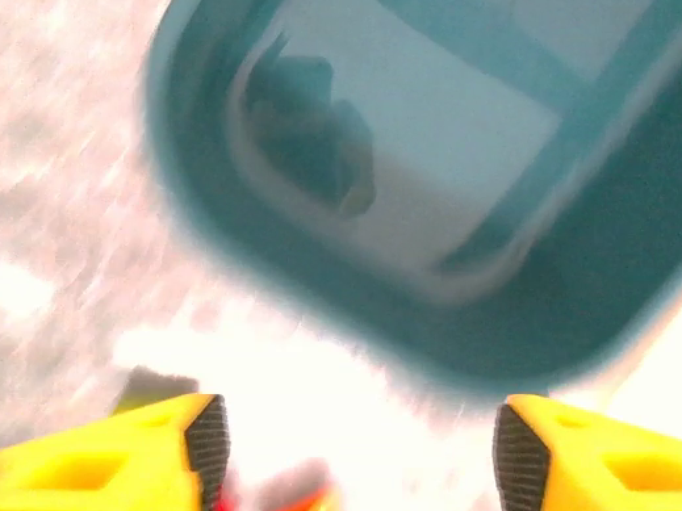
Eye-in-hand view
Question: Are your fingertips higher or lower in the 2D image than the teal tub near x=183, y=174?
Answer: lower

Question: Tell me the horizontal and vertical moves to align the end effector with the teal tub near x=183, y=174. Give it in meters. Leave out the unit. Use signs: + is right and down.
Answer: (-0.046, -0.027)

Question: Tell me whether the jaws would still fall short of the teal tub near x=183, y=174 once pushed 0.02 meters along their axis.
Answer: yes

